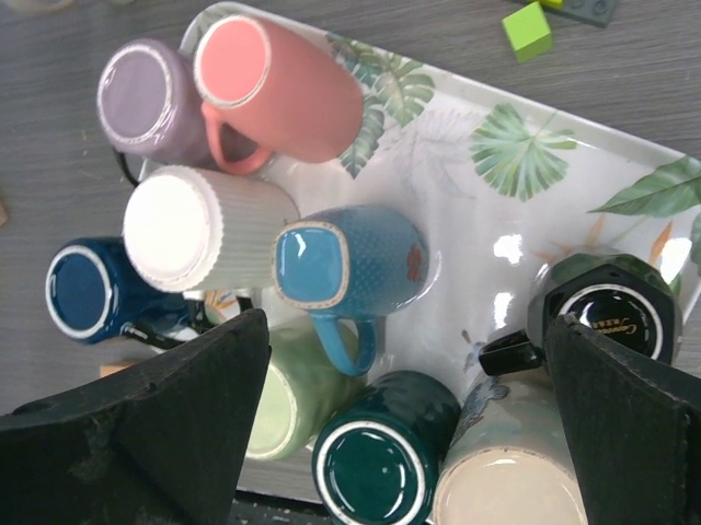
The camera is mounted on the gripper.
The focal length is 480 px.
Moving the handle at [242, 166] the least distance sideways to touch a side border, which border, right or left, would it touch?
left
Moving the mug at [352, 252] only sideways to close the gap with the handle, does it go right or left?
left
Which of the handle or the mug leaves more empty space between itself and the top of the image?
the mug
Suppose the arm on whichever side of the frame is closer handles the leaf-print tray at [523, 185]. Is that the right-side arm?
yes
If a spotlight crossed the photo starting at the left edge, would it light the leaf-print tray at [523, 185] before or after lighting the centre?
after
